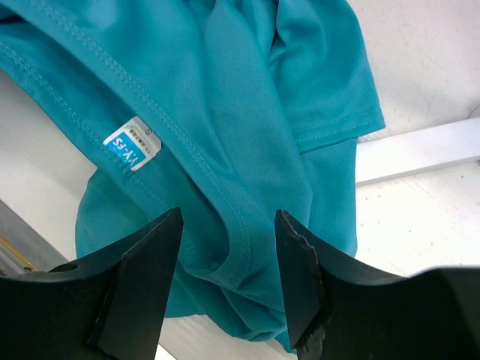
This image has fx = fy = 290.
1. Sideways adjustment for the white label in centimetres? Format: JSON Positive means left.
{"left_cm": 5.8}
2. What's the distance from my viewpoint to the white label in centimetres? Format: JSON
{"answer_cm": 17.6}
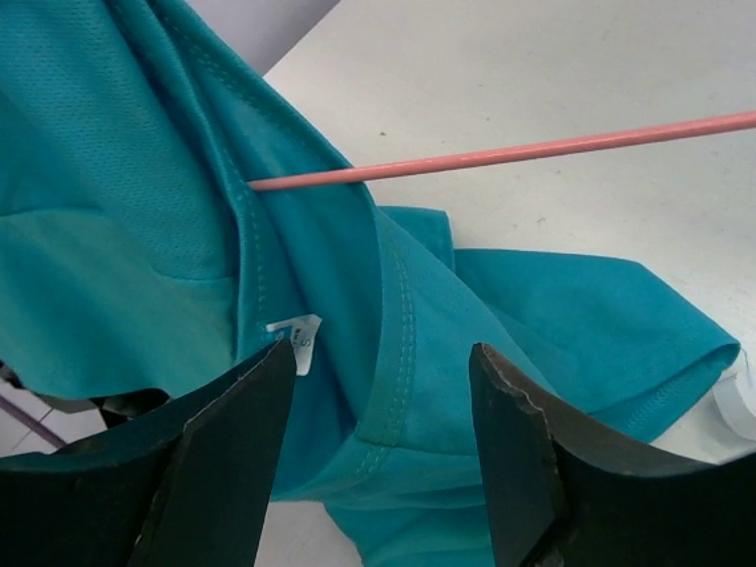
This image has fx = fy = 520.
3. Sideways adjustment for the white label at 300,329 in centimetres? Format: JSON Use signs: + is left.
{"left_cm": 3.0}
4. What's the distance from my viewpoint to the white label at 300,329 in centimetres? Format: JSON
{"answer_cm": 18.7}
